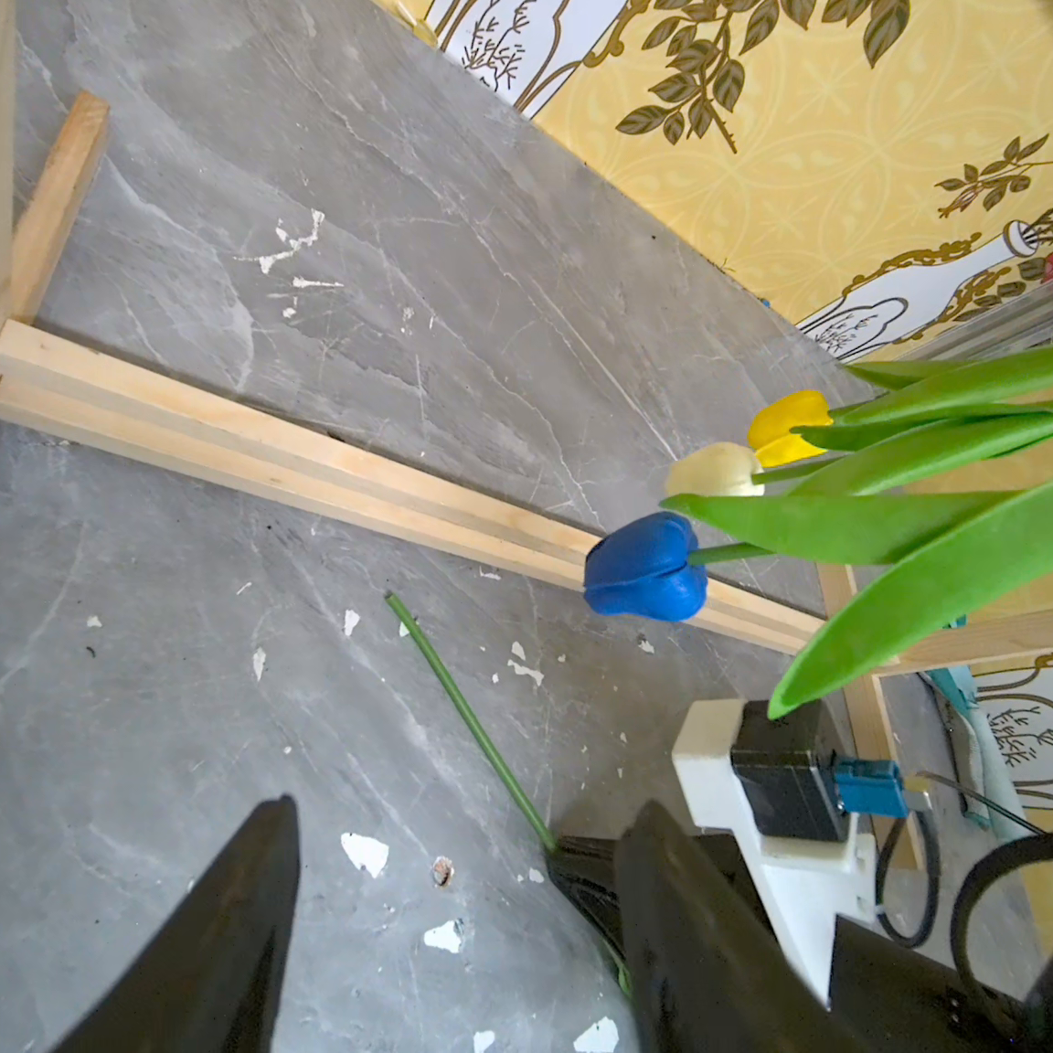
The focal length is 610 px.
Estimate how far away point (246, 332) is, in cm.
29.1
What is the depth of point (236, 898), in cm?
7.1
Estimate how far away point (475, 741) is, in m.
0.28
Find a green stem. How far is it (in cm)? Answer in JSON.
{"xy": [393, 598], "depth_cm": 28.5}
